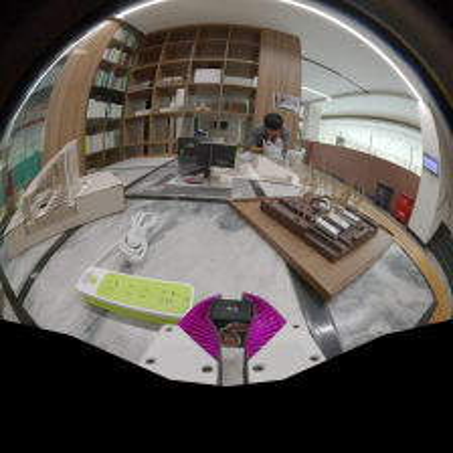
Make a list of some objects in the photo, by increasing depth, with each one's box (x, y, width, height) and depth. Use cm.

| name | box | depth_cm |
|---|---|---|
| green white power strip | [77, 267, 117, 57] | 20.5 |
| brown wooden tray | [229, 198, 163, 103] | 30.0 |
| black box | [196, 142, 16, 26] | 65.8 |
| black box | [210, 144, 27, 24] | 66.7 |
| white architectural model | [257, 156, 38, 28] | 109.3 |

